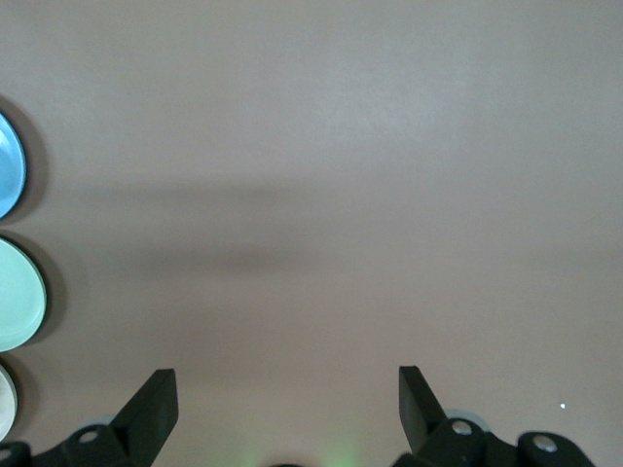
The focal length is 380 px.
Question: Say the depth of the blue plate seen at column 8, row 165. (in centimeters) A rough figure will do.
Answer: 53

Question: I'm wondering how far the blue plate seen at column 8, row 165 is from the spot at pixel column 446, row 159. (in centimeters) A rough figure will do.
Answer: 63

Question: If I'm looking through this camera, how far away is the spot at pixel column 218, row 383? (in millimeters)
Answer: 631

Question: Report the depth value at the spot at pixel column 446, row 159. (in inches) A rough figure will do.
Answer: 21

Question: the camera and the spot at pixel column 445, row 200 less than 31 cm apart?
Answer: nope

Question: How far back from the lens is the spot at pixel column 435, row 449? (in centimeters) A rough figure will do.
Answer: 9

